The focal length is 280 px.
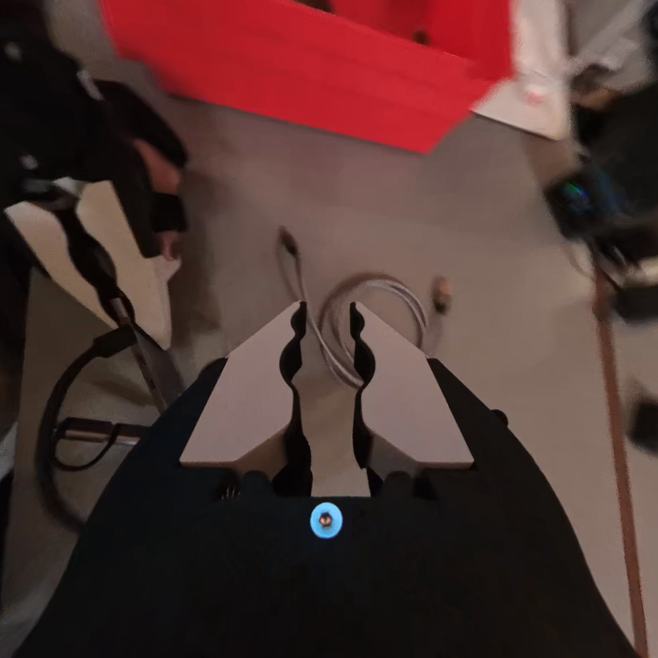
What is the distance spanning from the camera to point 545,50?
0.364m

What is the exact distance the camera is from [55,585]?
192 millimetres

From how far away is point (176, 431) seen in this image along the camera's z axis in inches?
2.78

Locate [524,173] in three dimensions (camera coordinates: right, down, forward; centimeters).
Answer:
(24.2, -19.3, 34.2)

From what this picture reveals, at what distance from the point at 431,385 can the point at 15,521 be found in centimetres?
29.3

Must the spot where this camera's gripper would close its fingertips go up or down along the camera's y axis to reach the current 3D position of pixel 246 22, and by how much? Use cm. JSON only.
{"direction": "up", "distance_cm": 18.6}

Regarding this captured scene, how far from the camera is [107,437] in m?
0.180

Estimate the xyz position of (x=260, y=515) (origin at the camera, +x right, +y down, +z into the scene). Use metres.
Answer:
(-0.013, 0.034, 0.051)

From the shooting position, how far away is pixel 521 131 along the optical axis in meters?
0.347

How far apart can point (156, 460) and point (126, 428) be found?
0.530 ft

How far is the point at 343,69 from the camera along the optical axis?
0.210 metres

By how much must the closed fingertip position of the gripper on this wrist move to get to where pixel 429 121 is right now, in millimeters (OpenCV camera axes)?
(94, -180, 104)

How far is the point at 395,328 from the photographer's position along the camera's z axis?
0.910 ft

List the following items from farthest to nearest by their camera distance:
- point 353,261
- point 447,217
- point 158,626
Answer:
point 447,217
point 353,261
point 158,626

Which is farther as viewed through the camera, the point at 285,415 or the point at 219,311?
the point at 219,311

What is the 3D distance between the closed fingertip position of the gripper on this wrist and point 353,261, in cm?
13.4

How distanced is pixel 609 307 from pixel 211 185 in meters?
0.486

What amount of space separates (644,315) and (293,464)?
0.443 m

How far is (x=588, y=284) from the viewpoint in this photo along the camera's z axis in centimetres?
34.9

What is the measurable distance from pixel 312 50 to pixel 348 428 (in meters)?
0.297

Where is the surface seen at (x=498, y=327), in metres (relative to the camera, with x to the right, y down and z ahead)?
(0.189, -0.002, 0.309)

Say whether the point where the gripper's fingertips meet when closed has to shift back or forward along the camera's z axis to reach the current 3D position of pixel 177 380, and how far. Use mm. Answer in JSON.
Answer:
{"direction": "forward", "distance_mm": 57}

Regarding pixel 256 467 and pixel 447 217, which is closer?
pixel 256 467

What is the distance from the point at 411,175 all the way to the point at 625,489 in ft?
1.462

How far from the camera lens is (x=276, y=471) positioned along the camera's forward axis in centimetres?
7.5

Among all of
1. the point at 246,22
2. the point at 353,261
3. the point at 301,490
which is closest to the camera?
the point at 246,22

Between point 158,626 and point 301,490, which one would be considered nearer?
point 158,626
